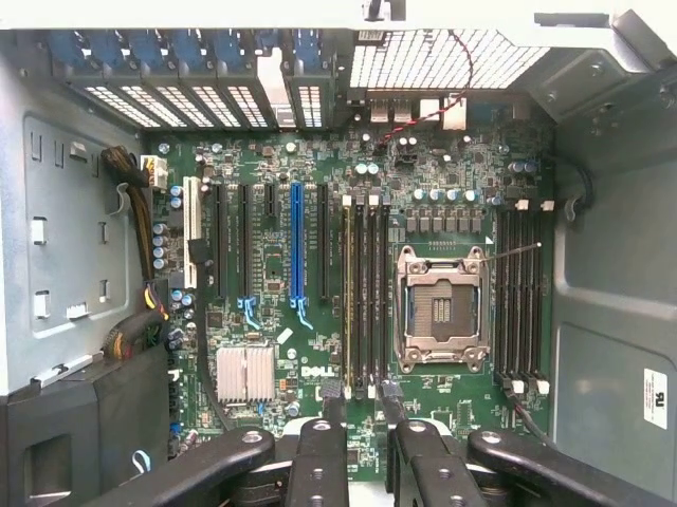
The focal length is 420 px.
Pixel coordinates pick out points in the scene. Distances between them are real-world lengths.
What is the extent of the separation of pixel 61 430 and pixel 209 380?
13.2cm

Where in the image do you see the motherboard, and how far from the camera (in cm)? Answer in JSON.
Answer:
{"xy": [443, 179], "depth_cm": 33.3}

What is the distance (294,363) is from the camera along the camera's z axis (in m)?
0.337

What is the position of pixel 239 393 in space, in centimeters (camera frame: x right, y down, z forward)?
(-7.7, 10.7, 32.8)

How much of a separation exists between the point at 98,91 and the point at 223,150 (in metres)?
0.103

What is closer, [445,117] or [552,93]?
[552,93]

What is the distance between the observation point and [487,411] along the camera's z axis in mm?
342

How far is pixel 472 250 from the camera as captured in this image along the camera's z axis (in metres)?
0.335

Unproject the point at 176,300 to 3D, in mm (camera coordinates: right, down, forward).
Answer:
(-127, 33, 328)

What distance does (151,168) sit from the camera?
30.3 centimetres

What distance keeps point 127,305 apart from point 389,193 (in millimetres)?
216

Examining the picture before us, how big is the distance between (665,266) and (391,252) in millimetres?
175

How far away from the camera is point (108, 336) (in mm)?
269

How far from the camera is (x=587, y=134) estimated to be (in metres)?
0.292

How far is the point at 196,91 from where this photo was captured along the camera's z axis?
24.2 centimetres

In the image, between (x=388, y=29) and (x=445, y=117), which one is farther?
(x=445, y=117)

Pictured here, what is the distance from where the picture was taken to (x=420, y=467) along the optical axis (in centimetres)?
8.5

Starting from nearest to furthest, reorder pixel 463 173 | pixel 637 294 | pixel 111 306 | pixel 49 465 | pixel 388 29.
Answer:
pixel 388 29 → pixel 49 465 → pixel 637 294 → pixel 111 306 → pixel 463 173
